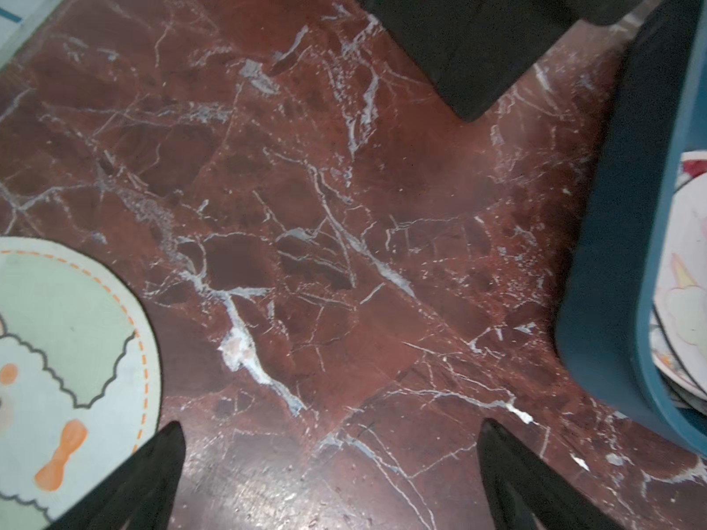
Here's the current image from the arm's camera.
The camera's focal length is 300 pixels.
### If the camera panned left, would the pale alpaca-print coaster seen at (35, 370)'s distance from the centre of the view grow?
no

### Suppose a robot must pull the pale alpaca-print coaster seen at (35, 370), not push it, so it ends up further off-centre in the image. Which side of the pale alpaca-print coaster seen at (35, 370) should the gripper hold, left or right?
left

